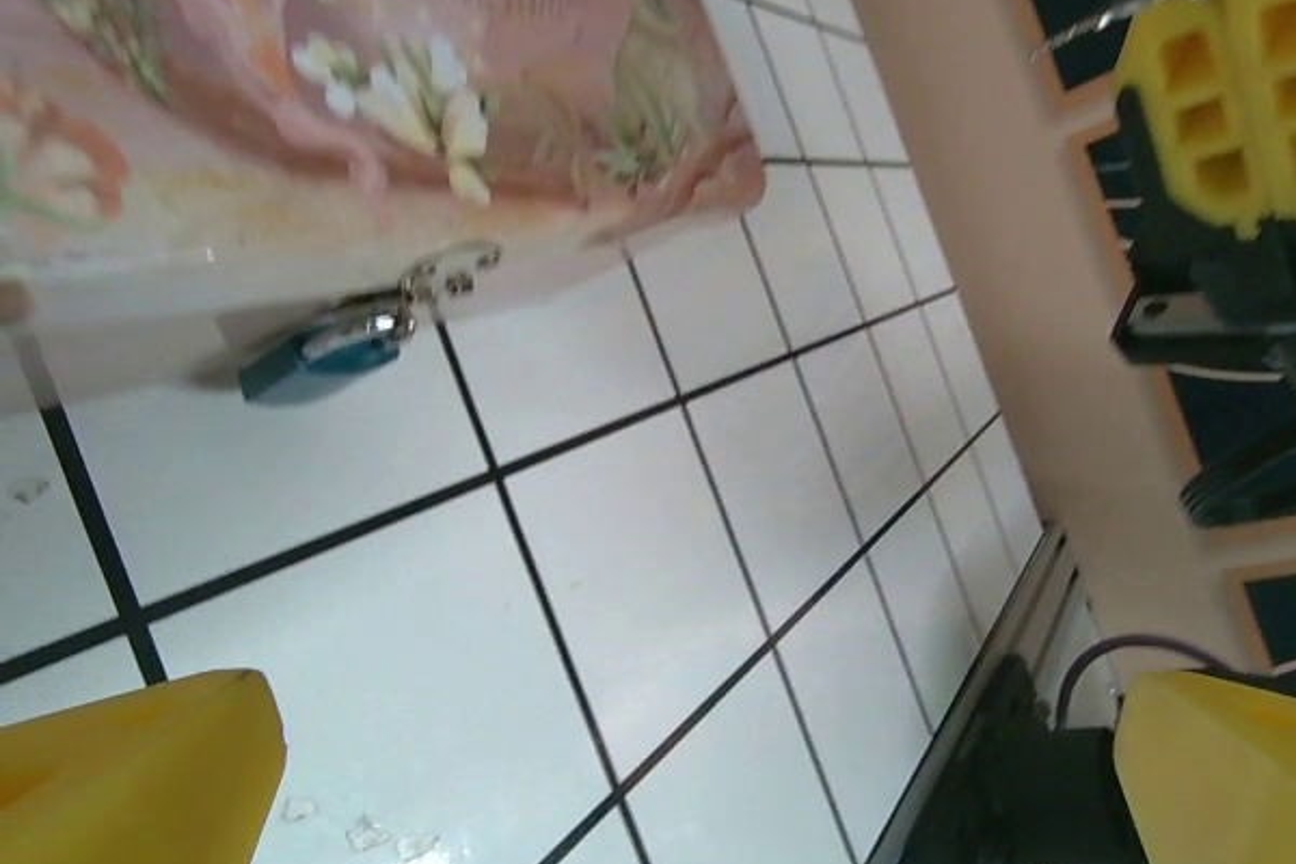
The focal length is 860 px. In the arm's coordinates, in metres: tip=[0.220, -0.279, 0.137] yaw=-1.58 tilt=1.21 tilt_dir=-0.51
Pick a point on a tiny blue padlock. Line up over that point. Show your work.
Tiny blue padlock: at (320, 359)
Spot straight below the gripper: (180, 775)
Error right in the picture ≈ -0.009 m (as if seen from straight overhead; perspective puts the point's pixel right of the landing spot)
Error up in the picture ≈ 0.076 m
Picture right, in the arm's axes = (cos(yaw), sin(yaw)) = (cos(-1.58), sin(-1.58)) = (-0.009, -1.000)
Picture up, in the arm's axes = (-sin(yaw), cos(yaw)) = (1.000, -0.009)
Move = error right × picture right + error up × picture up = -0.009 × (-0.009, -1.000) + 0.076 × (1.000, -0.009) = (0.076, 0.008) m
Target = tip + move = (0.220, -0.279) + (0.076, 0.008) = (0.296, -0.271) m
Distance to move = √(0.076² + 0.008²) = 0.076 m
Lined up before the move (within 0.02 m)? 0.076 ≥ 0.02, so no
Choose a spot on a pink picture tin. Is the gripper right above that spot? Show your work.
Pink picture tin: at (327, 72)
Spot straight below the gripper: (180, 775)
Error right in the picture ≈ -0.042 m (as if seen from straight overhead; perspective puts the point's pixel right of the landing spot)
Error up in the picture ≈ 0.095 m
Picture right, in the arm's axes = (cos(yaw), sin(yaw)) = (cos(-1.58), sin(-1.58)) = (-0.009, -1.000)
Picture up, in the arm's axes = (-sin(yaw), cos(yaw)) = (1.000, -0.009)
Move = error right × picture right + error up × picture up = -0.042 × (-0.009, -1.000) + 0.095 × (1.000, -0.009) = (0.095, 0.041) m
Target = tip + move = (0.220, -0.279) + (0.095, 0.041) = (0.315, -0.238) m
Distance to move = √(0.095² + 0.041²) = 0.103 m
Lined up (within 0.02 m)? 0.103 ≥ 0.02, so no
